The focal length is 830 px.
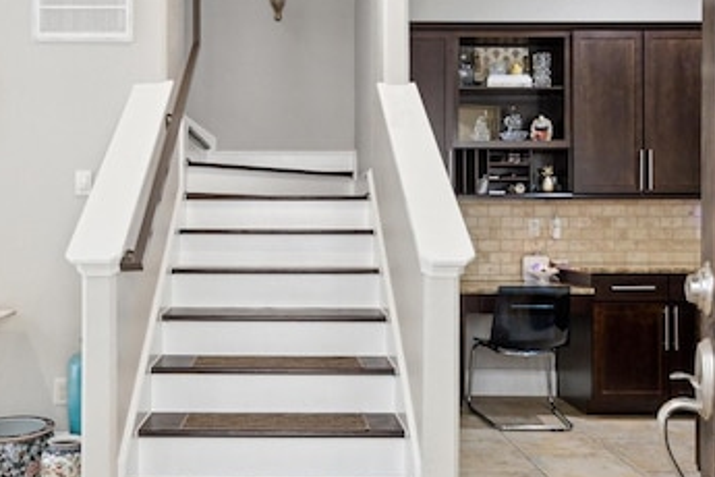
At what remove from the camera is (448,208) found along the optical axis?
9.59ft

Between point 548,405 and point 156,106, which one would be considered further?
point 548,405

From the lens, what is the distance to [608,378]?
5.08 m

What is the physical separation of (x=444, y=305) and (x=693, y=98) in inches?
138

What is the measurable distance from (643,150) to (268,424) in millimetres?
3440

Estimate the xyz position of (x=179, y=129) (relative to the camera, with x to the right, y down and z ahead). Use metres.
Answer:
(-0.85, -0.52, 3.93)

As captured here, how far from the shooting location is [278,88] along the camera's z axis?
18.3ft

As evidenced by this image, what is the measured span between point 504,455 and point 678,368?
5.27 ft

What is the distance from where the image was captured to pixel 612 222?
569cm

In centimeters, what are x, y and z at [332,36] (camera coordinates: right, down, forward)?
(-17, -136, 558)

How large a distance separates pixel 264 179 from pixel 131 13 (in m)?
1.44

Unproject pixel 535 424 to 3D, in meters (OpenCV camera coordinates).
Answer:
(1.01, 1.06, 4.86)

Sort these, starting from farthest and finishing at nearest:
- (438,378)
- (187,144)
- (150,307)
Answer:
(187,144) > (150,307) > (438,378)

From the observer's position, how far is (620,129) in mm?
5452

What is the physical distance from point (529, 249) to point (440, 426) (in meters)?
3.10

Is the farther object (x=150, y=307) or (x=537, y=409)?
(x=537, y=409)

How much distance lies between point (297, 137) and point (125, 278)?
288cm

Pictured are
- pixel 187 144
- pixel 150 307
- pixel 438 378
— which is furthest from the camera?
pixel 187 144

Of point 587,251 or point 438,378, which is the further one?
point 587,251

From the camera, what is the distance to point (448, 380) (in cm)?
268

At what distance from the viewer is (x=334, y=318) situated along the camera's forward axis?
3.55 metres

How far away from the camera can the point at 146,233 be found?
9.51 ft

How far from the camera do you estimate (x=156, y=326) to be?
3.45 m
